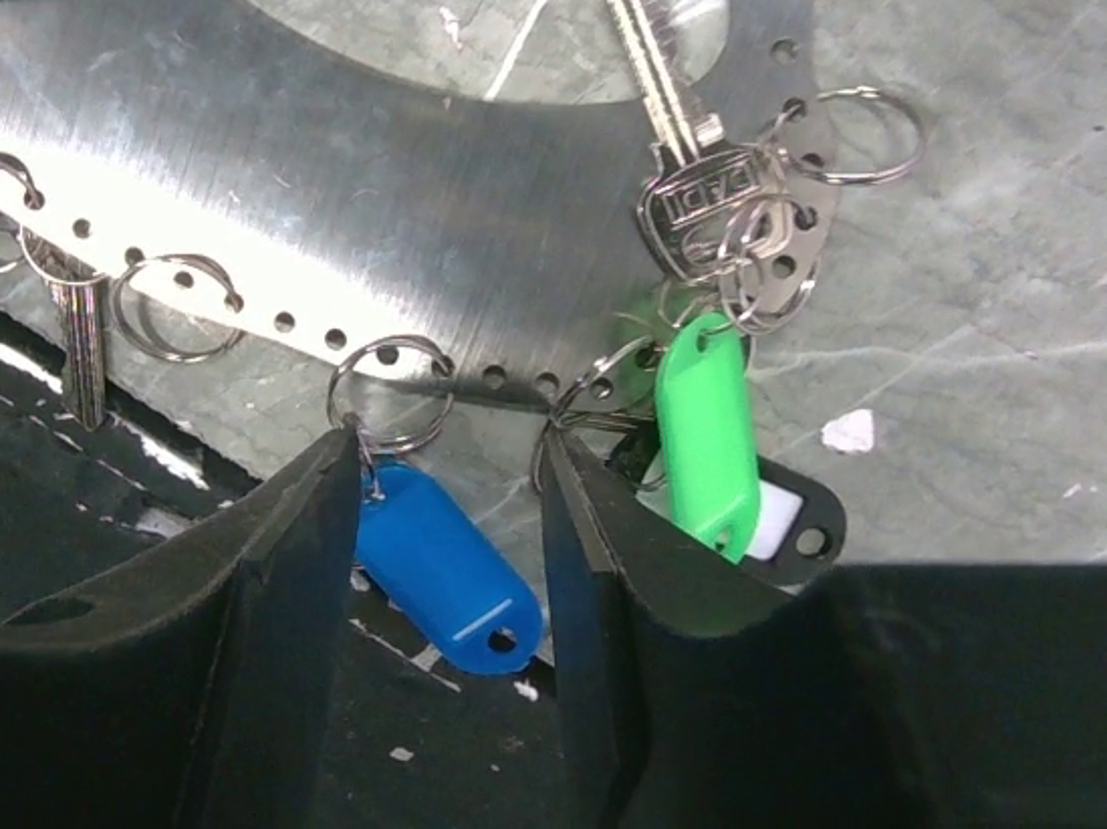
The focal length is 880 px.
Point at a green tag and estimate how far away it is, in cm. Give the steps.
Pixel: (706, 426)
Endpoints: (661, 445), (753, 434)
Apparent size = sqrt((753 - 661)**2 + (445 - 434)**2) = 93 px
Physical size ~ 1.6 cm
Depth = focal length * physical size / apparent size = 880 * 1.6 / 93 = 15.1 cm
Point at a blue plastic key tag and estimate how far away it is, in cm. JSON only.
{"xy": [446, 569], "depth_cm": 15.9}
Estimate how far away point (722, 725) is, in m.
0.051
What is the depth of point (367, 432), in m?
0.165
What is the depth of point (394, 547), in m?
0.160
